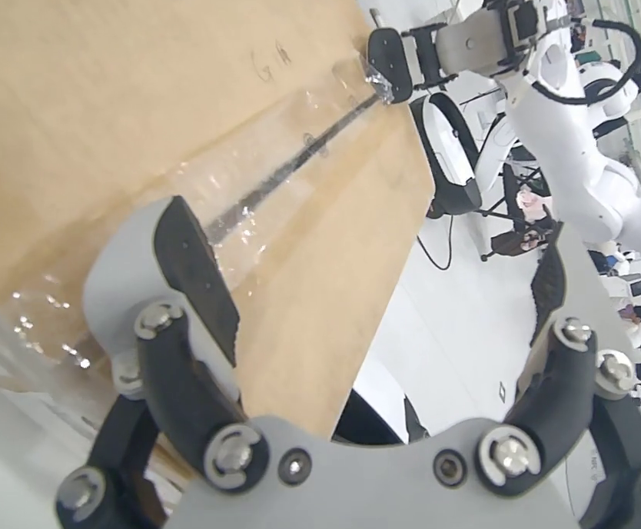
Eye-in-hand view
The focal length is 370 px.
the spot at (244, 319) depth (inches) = 6.5
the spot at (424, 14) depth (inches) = 112.5
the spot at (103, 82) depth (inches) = 5.2
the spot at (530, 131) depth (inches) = 16.4
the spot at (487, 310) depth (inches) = 112.1
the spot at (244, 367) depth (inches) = 6.4
